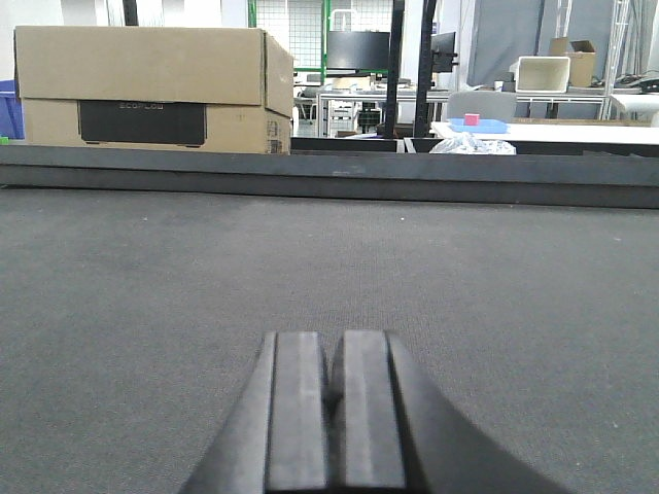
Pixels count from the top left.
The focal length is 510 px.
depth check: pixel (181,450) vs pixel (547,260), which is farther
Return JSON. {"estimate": "pixel (547,260)"}
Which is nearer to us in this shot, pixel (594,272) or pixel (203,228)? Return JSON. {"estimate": "pixel (594,272)"}
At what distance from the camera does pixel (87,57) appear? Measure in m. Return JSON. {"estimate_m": 0.918}
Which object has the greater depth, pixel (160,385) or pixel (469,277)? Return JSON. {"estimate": "pixel (469,277)"}
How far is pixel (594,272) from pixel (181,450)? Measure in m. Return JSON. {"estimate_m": 0.505}
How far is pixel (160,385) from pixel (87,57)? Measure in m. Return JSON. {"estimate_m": 0.743}
